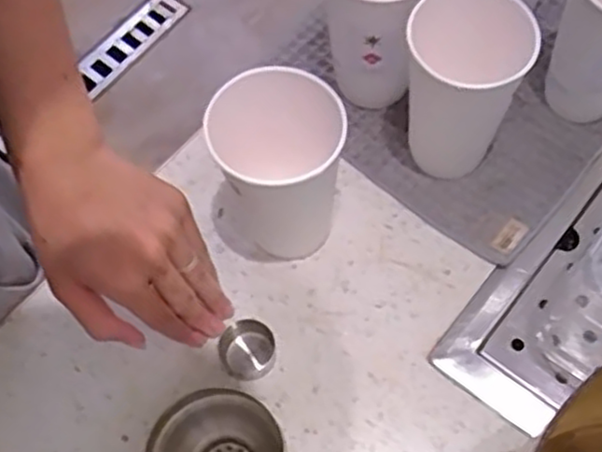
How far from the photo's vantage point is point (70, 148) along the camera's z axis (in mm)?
466

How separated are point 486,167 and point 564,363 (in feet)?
0.557

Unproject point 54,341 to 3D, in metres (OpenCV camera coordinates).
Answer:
(-0.181, 0.086, 0.551)

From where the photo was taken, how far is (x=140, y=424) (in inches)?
20.46

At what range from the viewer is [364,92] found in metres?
0.601

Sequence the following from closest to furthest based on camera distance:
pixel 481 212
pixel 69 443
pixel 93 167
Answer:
pixel 93 167
pixel 69 443
pixel 481 212

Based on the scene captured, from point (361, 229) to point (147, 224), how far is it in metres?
0.186

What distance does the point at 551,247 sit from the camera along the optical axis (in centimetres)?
55.9

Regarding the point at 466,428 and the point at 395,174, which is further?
the point at 395,174

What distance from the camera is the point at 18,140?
46.1 cm

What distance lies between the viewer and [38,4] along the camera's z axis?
17.56 inches

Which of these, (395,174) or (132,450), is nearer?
(132,450)

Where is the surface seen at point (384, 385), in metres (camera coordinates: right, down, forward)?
(0.060, 0.115, 0.517)

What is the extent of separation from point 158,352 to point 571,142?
0.373 m

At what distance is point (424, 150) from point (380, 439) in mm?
224

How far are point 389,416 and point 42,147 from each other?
286 millimetres

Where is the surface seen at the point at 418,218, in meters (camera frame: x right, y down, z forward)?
(0.093, -0.006, 0.576)

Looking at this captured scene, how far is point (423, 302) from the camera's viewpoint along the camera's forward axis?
1.789ft

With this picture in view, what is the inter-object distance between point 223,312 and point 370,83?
214 millimetres

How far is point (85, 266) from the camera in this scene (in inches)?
17.80

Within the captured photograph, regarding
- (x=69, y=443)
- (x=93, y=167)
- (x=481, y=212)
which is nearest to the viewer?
(x=93, y=167)

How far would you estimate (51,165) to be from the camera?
1.511 feet
